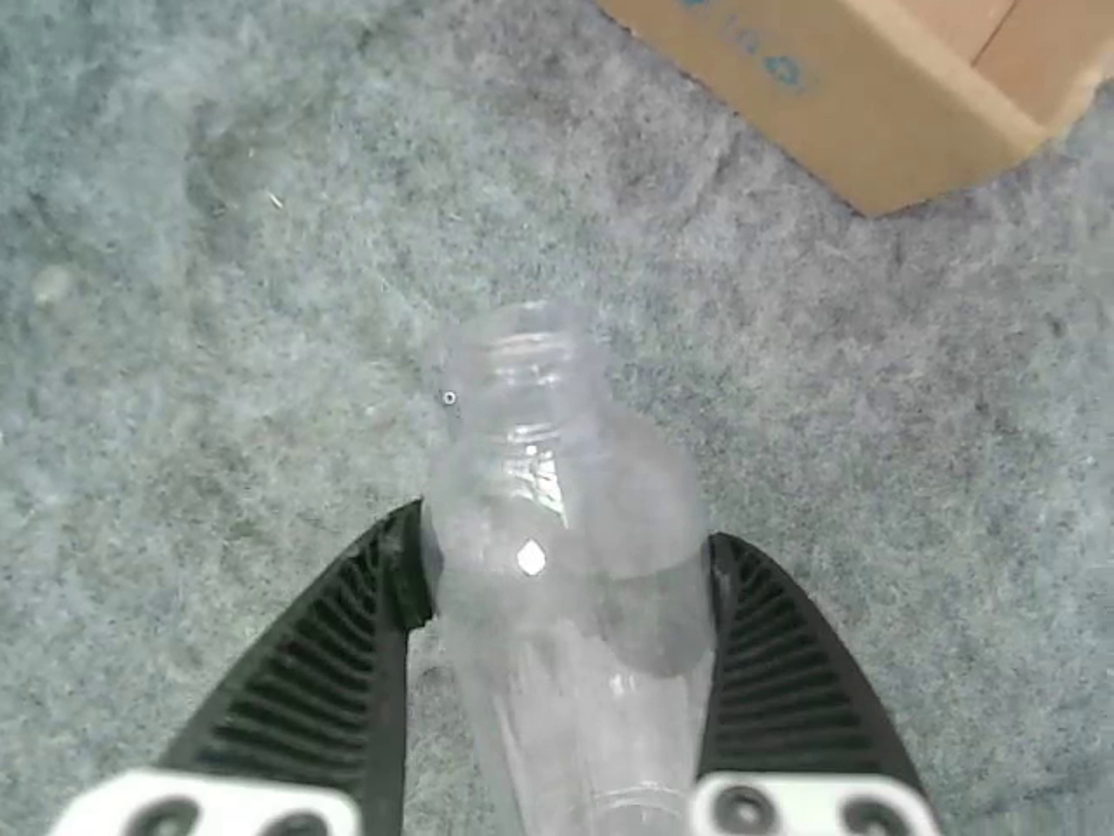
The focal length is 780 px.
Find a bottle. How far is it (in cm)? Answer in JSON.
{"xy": [566, 530], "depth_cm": 12.9}
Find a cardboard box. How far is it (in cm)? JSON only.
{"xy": [902, 100], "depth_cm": 13.5}
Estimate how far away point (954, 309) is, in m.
0.187
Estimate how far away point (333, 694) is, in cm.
9.4
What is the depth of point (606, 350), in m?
0.176
